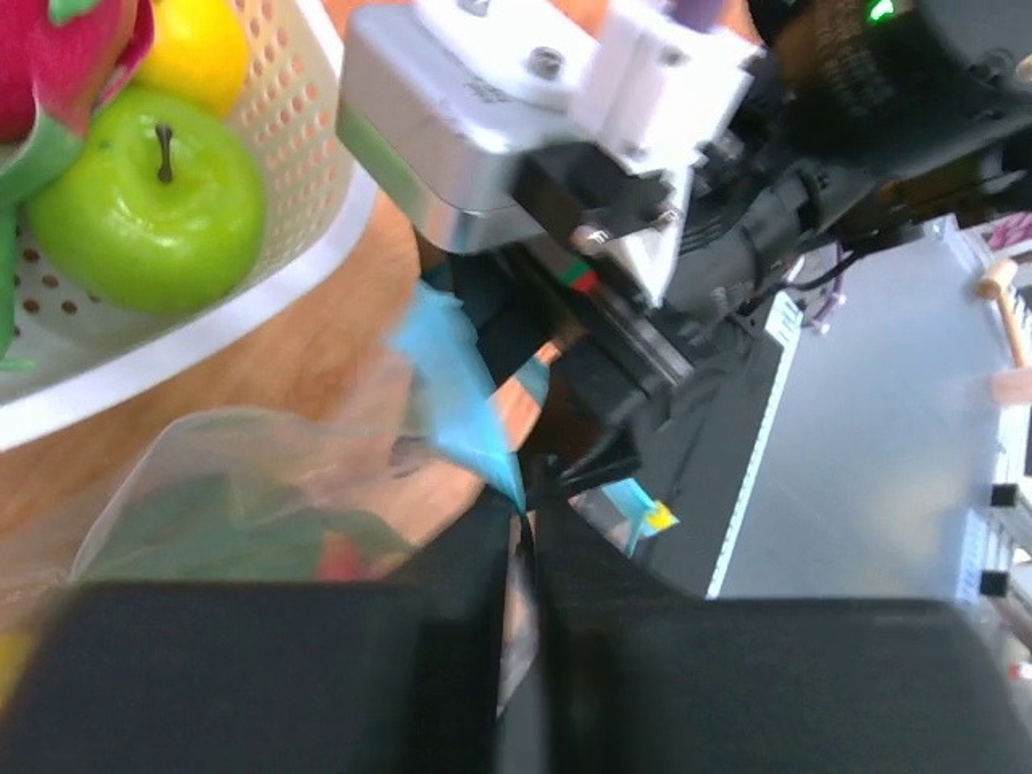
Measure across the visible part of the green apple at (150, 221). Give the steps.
Physical span ~ 7.9 cm
Opposite edges: (93, 293), (227, 127)
Span in the image = sqrt((227 - 93)**2 + (293 - 127)**2) = 213 px
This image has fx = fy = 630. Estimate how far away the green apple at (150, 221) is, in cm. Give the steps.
Distance from the camera = focal length * physical span / span in the image = 630 * 7.9 / 213 = 23.4 cm
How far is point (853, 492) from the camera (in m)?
0.56
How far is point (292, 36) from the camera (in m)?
0.25
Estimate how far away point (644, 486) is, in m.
0.42
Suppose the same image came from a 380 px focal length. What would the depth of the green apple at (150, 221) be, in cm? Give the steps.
Distance from the camera = focal length * physical span / span in the image = 380 * 7.9 / 213 = 14.1 cm
